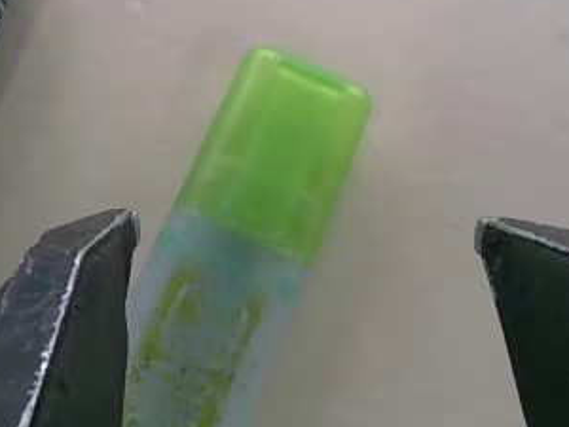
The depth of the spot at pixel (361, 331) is 0.134 meters.
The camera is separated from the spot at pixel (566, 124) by 0.154 meters.
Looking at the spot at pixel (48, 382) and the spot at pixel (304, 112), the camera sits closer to the spot at pixel (48, 382).
